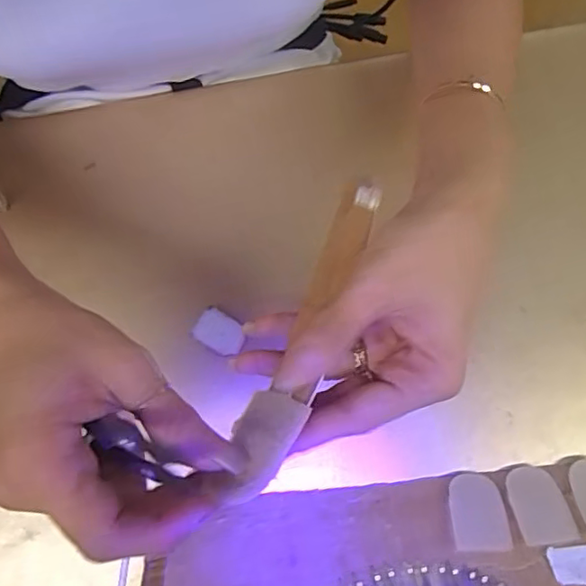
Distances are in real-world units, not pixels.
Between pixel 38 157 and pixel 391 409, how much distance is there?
31.9 centimetres

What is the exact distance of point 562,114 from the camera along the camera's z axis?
0.440 m

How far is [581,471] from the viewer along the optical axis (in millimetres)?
358

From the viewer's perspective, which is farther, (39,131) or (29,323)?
(39,131)

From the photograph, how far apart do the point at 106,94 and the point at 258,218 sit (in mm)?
146

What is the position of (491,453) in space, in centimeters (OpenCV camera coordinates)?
(12.9, 10.4, 37.2)

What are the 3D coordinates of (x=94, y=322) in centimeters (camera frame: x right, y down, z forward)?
(-8.3, 1.2, 24.7)

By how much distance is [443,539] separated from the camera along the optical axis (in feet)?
1.118

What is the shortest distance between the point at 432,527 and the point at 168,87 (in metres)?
0.353

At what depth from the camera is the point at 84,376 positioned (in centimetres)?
22.9

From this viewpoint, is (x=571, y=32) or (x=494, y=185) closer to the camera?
(x=494, y=185)

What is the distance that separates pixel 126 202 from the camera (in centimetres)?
41.3

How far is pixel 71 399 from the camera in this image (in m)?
0.219

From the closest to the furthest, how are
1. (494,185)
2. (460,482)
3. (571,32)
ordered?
(494,185) → (460,482) → (571,32)

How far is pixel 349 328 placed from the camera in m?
0.234

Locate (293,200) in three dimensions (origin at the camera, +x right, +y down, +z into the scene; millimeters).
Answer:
(1, -64, 393)

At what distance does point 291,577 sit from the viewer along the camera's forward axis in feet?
1.106

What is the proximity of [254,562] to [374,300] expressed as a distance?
196 mm

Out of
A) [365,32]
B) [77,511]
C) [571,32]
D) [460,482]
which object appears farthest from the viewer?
[365,32]

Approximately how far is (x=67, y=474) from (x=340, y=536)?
0.200m

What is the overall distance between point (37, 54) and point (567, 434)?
381 millimetres

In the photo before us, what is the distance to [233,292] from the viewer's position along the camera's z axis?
0.396 meters
